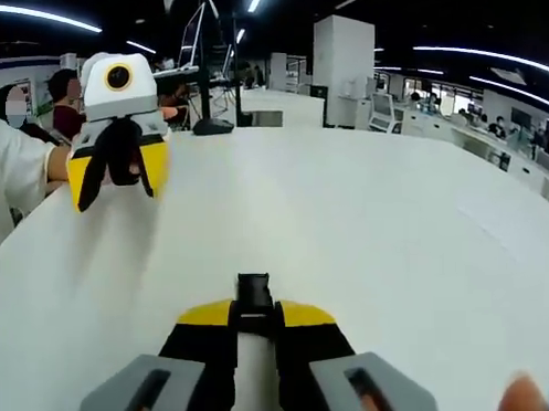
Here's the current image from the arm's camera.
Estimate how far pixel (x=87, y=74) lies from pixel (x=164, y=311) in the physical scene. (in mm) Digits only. 234
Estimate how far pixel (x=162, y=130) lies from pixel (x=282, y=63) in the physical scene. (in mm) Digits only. 5832
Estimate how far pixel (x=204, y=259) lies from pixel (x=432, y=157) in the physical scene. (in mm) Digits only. 557
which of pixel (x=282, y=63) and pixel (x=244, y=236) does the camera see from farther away pixel (x=282, y=63)
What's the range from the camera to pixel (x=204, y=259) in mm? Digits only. 162
